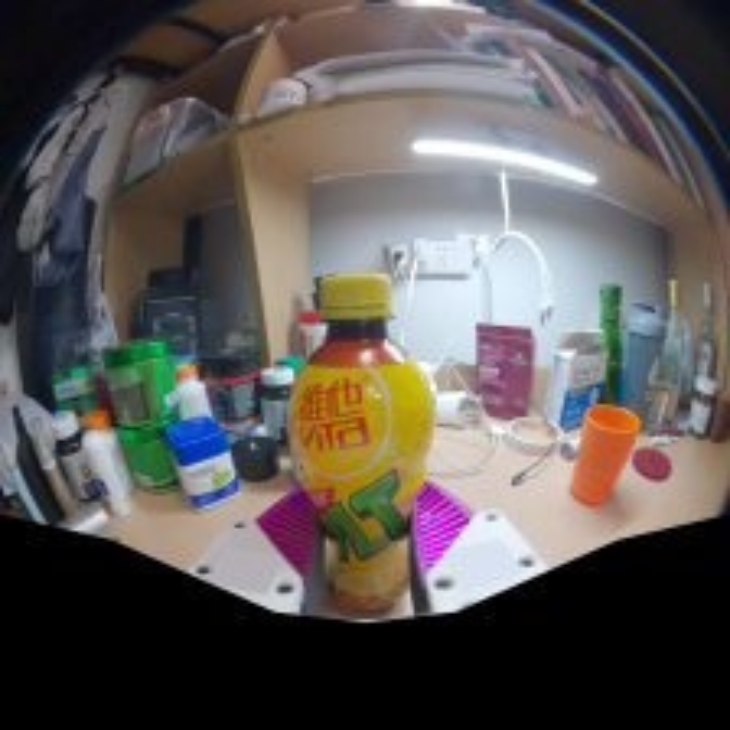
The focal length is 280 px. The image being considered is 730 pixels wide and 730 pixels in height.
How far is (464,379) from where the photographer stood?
0.510m

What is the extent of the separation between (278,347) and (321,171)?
33.9cm

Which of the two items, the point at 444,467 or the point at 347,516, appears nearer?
the point at 347,516

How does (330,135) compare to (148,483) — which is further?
(330,135)

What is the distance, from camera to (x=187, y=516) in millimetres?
218

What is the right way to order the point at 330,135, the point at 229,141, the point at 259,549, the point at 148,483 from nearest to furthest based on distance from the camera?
the point at 259,549 → the point at 148,483 → the point at 229,141 → the point at 330,135

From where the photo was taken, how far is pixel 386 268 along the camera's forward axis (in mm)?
607

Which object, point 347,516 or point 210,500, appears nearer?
point 347,516

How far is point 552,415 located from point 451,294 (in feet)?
1.126

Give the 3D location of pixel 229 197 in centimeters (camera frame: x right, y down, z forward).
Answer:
(-31.3, -37.9, 51.1)

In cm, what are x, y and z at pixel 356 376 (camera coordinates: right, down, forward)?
(-0.3, 0.4, 8.3)

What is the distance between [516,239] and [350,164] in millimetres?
404

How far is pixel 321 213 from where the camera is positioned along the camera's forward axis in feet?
1.980

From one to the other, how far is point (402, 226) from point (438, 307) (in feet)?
0.661

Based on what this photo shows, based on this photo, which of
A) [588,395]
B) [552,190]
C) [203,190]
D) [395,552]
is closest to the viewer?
[395,552]

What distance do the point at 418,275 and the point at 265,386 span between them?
1.356 ft

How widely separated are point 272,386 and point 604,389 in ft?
1.856

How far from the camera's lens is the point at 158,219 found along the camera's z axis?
1.563 feet

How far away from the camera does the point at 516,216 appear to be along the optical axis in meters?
0.532

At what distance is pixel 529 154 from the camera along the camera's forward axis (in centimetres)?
28.7

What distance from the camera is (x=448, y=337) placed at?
24.66 inches

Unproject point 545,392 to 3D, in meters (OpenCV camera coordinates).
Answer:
(0.359, 0.059, 0.488)

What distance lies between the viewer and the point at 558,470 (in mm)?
280
